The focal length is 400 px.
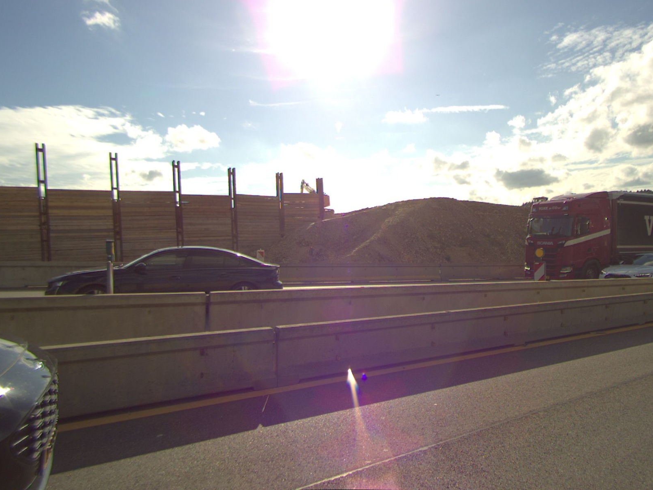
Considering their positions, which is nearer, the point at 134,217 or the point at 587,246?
the point at 587,246

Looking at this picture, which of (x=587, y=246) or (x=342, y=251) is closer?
(x=587, y=246)

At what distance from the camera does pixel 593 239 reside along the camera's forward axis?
17000mm

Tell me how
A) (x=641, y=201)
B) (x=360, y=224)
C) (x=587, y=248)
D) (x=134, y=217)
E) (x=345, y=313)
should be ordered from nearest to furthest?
1. (x=345, y=313)
2. (x=587, y=248)
3. (x=641, y=201)
4. (x=134, y=217)
5. (x=360, y=224)

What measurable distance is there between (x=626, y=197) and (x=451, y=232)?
34.9 feet

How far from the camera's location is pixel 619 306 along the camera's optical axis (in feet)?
25.7

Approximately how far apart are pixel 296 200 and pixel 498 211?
16731 millimetres

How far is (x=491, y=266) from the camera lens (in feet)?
64.6

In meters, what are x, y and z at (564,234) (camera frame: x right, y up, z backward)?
(10.64, 0.44, -17.43)

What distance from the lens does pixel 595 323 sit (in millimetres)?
7228

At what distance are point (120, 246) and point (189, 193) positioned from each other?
460 cm

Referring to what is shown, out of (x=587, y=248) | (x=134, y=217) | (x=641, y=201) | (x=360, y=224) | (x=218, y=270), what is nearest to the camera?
(x=218, y=270)

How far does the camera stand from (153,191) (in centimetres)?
2285

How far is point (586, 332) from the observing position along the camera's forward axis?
6.84 meters

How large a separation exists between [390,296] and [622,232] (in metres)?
16.5

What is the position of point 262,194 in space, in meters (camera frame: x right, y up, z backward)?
(-4.06, 3.10, -26.00)

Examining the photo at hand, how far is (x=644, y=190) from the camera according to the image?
18396 millimetres

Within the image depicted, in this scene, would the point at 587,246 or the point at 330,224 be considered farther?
the point at 330,224

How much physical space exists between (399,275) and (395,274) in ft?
0.70

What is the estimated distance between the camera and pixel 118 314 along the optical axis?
17.8 ft

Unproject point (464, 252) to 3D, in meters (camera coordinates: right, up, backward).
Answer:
(8.62, -0.47, -24.66)

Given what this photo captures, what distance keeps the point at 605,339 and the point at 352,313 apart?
4937 millimetres

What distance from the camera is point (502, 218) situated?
31480 millimetres
